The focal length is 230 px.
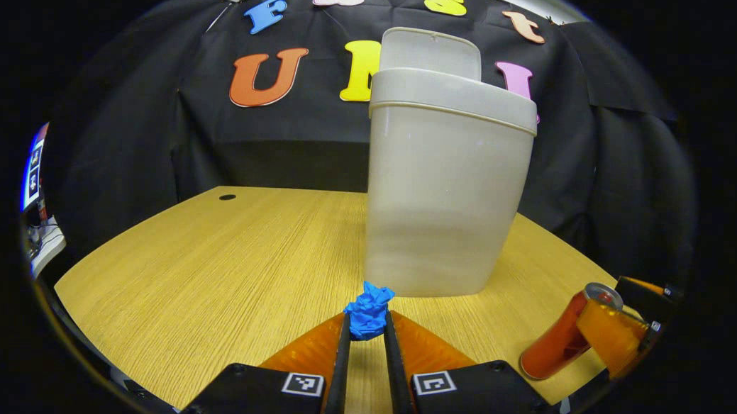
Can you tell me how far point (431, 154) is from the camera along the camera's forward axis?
19.7 cm

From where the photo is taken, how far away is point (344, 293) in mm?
258

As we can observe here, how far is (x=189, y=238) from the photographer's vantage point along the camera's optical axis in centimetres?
32.4

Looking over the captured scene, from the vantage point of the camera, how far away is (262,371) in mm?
60

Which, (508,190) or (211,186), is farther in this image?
(211,186)

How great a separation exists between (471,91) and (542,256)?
16.24 inches

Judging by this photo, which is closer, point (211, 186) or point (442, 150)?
point (442, 150)

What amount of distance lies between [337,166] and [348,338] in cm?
67.2

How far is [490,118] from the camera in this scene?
179 millimetres

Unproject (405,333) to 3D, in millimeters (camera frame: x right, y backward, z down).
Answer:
(22, -111, 82)

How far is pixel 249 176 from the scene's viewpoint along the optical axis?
0.732 metres

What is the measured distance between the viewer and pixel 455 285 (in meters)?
0.257

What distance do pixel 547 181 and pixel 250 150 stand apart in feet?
3.529

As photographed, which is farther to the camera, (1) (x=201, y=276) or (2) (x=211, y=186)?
(2) (x=211, y=186)

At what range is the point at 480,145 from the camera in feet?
0.625

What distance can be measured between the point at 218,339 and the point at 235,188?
25.02 inches

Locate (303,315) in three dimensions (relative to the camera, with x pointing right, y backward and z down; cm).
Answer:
(-7.0, -21.3, 13.2)
